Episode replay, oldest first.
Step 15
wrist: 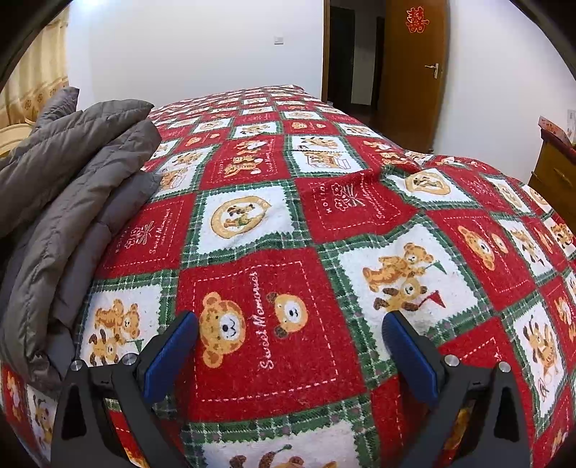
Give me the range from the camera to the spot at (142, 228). Roughly 6.7 inches.
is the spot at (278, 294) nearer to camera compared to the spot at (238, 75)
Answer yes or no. yes
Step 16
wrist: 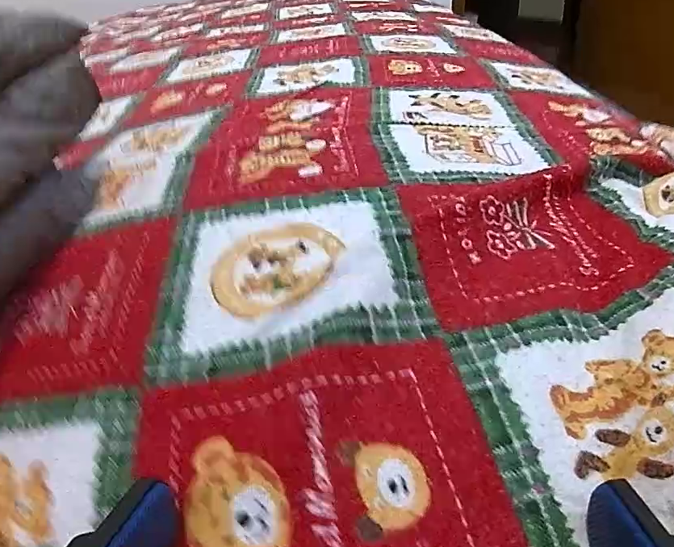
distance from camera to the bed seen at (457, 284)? I'd say 6.5 inches.
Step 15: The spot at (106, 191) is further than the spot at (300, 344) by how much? Something like 1.6 inches.
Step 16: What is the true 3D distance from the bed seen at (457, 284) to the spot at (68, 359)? Close to 5.4 inches.
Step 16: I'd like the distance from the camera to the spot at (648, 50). Its depth is about 70.6 inches.
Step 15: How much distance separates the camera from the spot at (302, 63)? It's about 62.9 inches away.
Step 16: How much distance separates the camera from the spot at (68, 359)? Around 6.0 inches.
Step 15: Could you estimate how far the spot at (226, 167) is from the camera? 9.4 inches.
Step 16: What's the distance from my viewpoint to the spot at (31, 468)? Around 4.7 inches.
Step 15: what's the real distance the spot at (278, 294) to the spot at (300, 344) It comes to 1.2 inches.
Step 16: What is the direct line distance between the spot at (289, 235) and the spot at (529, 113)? Roughly 7.9 inches in a straight line.
